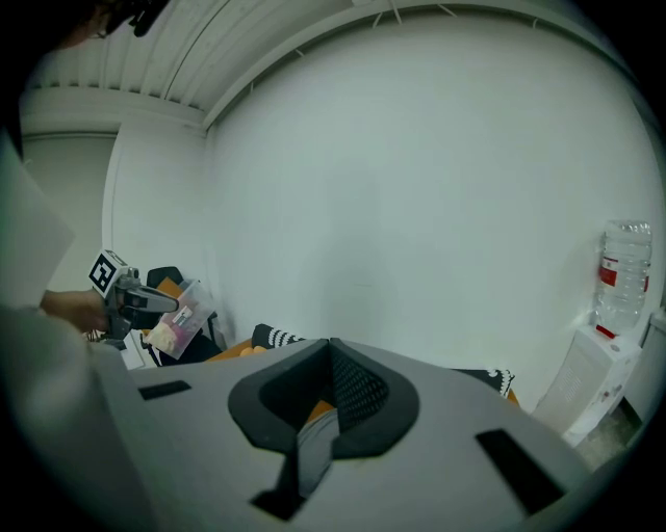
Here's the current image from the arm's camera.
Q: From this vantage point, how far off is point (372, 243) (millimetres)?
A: 648 millimetres
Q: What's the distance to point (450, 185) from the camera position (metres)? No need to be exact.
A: 0.47 metres
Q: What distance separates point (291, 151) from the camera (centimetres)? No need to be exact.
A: 78 centimetres
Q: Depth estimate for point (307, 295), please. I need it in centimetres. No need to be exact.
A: 85 centimetres
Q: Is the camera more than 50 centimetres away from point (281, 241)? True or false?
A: true
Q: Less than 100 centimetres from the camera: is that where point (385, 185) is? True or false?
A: true
